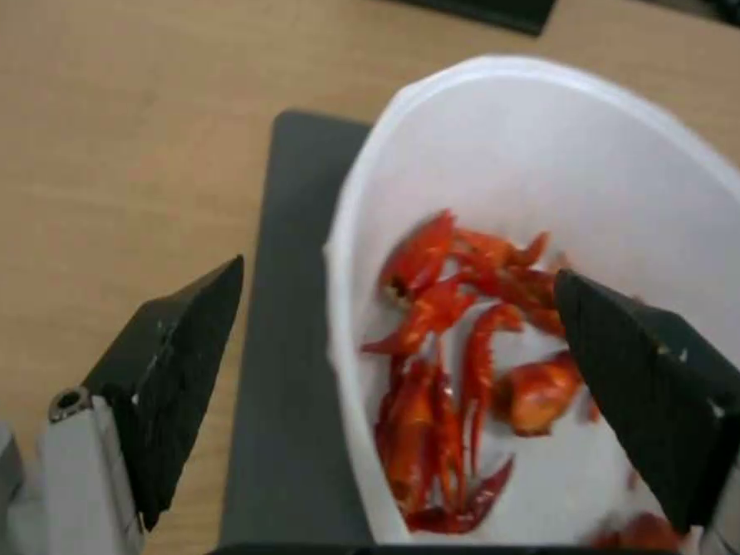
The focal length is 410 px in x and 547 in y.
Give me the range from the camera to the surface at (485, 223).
approx. 26 cm
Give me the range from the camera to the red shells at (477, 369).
approx. 22 cm
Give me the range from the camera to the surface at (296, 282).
approx. 26 cm
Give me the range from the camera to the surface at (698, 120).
approx. 47 cm
